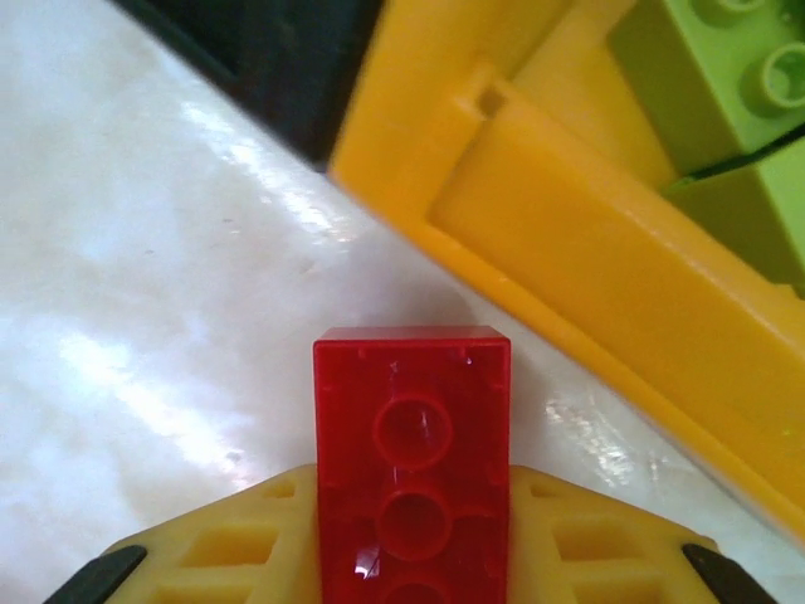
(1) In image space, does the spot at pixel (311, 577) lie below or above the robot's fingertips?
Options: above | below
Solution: below
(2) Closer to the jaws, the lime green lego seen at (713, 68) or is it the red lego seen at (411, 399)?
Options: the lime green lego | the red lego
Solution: the red lego
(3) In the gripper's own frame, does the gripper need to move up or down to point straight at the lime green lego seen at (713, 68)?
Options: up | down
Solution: up
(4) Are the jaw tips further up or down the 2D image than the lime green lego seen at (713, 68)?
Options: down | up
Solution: down
